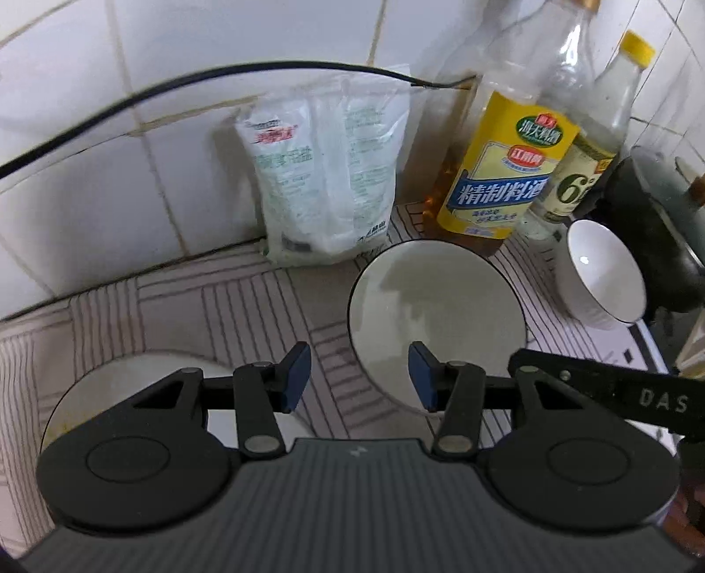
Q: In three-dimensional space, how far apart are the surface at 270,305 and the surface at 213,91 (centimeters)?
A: 15.8
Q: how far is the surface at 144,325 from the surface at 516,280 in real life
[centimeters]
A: 33.0
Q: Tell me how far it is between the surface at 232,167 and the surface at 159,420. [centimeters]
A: 19.1
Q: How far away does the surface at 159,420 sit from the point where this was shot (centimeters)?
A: 6.2
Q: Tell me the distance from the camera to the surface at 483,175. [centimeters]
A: 21.5
